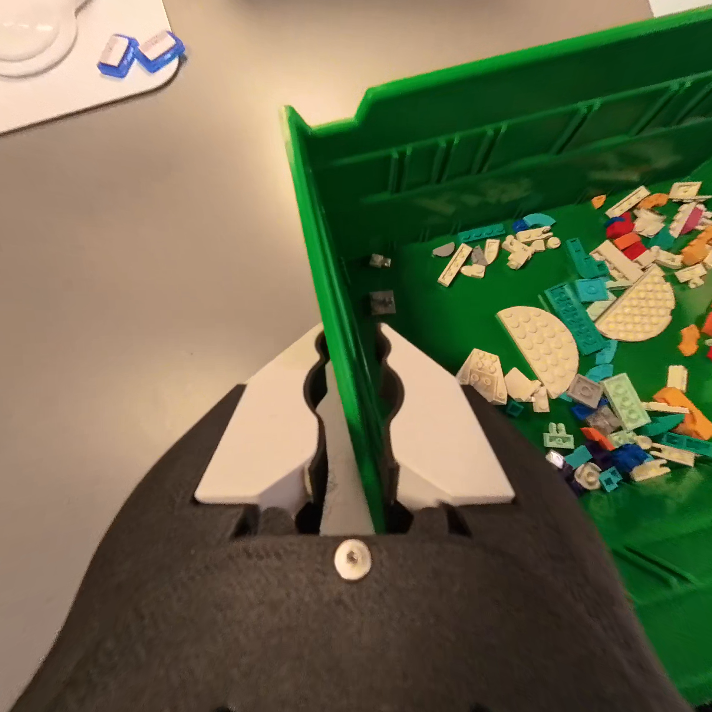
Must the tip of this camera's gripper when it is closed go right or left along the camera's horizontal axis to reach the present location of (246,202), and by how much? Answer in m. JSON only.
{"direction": "left", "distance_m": 0.081}

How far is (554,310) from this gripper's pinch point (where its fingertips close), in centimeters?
13.9

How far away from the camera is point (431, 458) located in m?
0.072

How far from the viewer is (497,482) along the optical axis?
6.7 centimetres

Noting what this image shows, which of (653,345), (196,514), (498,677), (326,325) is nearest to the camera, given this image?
(498,677)

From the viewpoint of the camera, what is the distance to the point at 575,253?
0.656 feet

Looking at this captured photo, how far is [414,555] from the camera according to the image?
0.051 metres

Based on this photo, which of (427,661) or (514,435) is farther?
(514,435)

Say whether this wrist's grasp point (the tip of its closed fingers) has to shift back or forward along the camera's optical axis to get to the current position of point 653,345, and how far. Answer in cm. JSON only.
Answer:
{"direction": "forward", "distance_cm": 3.9}

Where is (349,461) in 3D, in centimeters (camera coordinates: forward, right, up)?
(18.7, -0.4, -6.6)

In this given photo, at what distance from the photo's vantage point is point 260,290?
0.207 meters

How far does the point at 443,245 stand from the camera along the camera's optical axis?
20.5 centimetres

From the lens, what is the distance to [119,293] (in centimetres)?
20.7

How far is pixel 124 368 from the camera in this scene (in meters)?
0.198

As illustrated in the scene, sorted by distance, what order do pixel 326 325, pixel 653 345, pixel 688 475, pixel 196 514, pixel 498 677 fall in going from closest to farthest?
pixel 498 677
pixel 196 514
pixel 326 325
pixel 688 475
pixel 653 345

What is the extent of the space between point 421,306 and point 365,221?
2.55 inches

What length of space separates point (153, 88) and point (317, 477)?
1.070 ft

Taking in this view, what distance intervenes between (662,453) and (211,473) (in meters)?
0.235

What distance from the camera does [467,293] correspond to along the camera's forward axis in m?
0.200

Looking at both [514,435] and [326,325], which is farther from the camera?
[326,325]

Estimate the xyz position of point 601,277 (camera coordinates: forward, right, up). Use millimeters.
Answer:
(199, 164, 52)

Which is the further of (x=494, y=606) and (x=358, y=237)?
(x=358, y=237)

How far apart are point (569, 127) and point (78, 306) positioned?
12.32 inches

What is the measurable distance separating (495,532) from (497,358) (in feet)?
0.484

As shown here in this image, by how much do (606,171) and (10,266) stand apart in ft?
1.323

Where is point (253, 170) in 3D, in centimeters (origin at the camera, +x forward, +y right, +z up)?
(22.4, -7.7, 13.9)

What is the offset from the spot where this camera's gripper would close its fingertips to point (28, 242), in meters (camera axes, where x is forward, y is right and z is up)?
(0.063, -0.236, 0.066)
